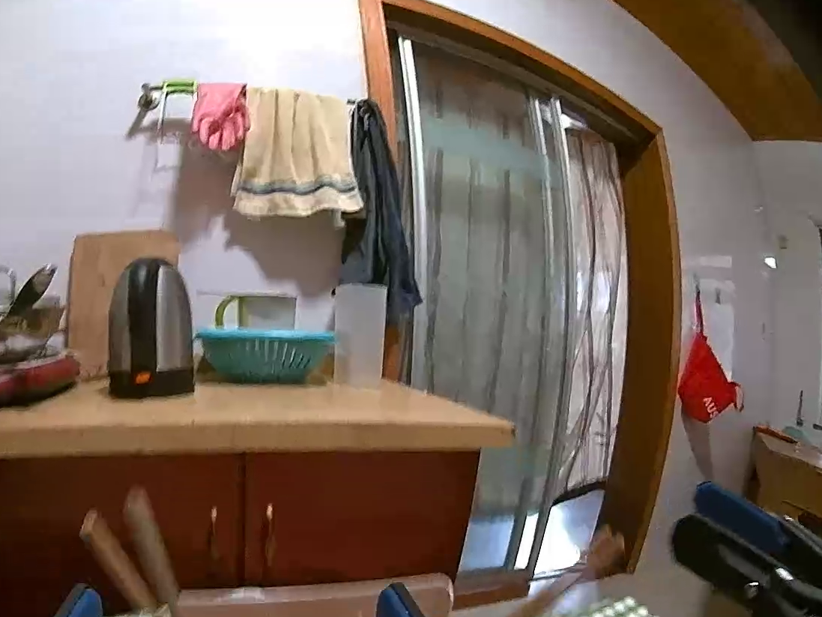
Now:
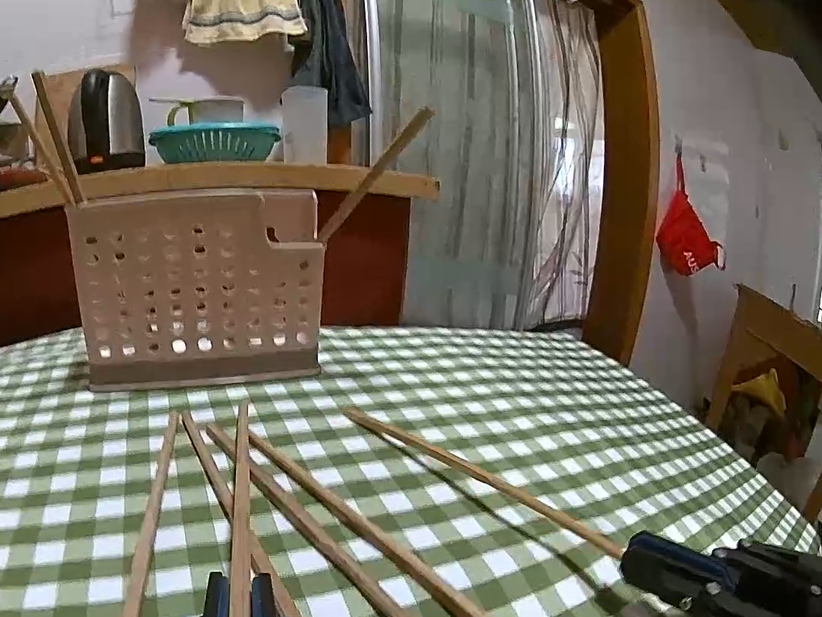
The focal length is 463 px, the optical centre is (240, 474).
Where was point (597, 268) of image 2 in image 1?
[620, 428]
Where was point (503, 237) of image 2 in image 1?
[533, 416]
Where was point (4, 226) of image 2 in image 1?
[39, 464]
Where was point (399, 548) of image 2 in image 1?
out of view
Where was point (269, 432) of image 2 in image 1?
out of view
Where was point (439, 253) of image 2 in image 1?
hidden
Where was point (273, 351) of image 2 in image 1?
out of view
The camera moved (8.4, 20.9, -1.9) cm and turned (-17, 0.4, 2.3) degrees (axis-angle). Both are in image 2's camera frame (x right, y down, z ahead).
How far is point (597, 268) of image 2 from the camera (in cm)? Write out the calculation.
Same point in image 1: (620, 428)
Lens distortion: too large to triangulate
Estimated depth ≈ 150.3 cm
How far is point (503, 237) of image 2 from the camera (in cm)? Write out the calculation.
Same point in image 1: (533, 416)
Lens distortion: too large to triangulate
Estimated depth ≈ 136.6 cm
